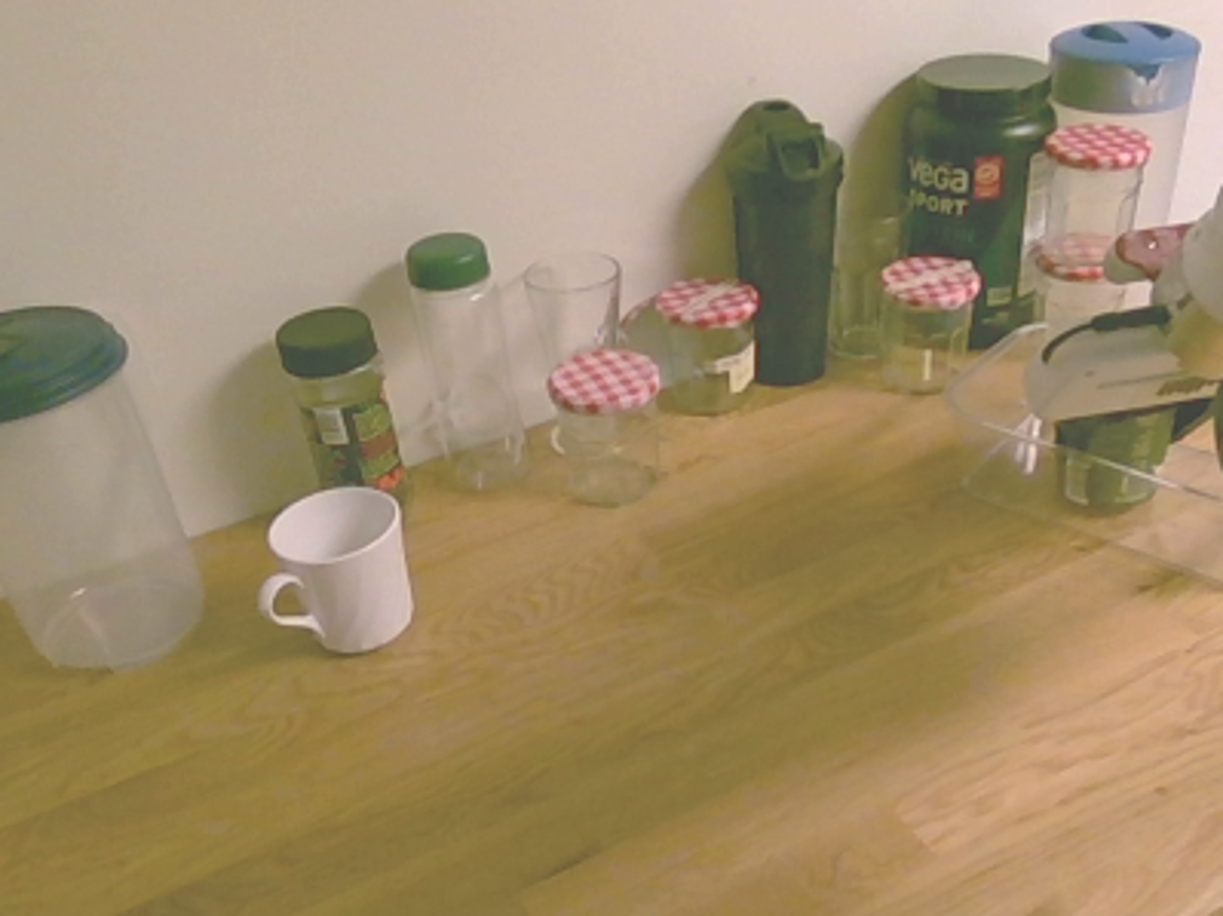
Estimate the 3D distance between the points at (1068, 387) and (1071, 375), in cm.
1.1
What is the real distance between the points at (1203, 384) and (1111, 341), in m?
0.090
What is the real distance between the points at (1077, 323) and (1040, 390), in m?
0.048
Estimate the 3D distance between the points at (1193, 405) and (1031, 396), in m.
0.144
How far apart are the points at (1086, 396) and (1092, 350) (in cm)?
4.0
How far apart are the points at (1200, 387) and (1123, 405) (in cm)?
4.8
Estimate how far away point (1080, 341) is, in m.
0.687
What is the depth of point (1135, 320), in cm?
67.9
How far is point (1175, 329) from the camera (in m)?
0.674
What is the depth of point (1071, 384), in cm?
70.5
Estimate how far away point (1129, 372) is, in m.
0.703
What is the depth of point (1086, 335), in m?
0.680
